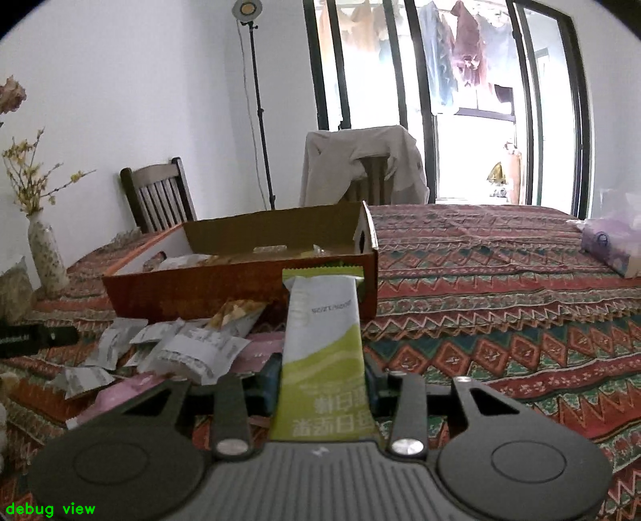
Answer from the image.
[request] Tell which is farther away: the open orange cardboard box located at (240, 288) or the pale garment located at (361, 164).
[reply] The pale garment is more distant.
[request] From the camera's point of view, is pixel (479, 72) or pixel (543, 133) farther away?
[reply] My answer is pixel (479, 72).
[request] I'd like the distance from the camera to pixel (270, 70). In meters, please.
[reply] It's roughly 1.59 m from the lens.
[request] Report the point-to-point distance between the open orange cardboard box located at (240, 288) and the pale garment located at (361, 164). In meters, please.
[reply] Close to 1.06 m.
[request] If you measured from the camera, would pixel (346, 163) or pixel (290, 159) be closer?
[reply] Pixel (346, 163) is the nearer one.
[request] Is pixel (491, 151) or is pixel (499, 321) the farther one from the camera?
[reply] The farther one is pixel (491, 151).
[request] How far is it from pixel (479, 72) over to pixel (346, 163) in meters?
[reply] Somewhere around 2.49 m.
